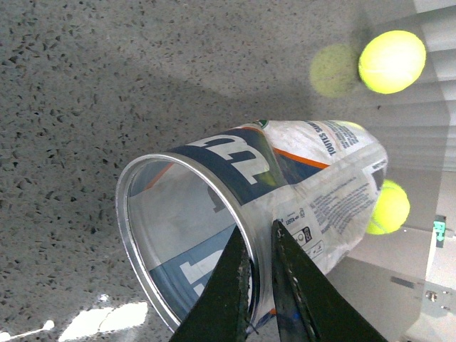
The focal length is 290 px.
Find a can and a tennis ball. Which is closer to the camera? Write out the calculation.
Can: pixel (311, 174), depth ≈ 13.6 cm
Tennis ball: pixel (393, 58), depth ≈ 30.1 cm
Comparison: 13.6 < 30.1
Answer: can
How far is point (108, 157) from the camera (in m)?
0.14
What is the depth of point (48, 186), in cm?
11.7
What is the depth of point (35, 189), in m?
0.11
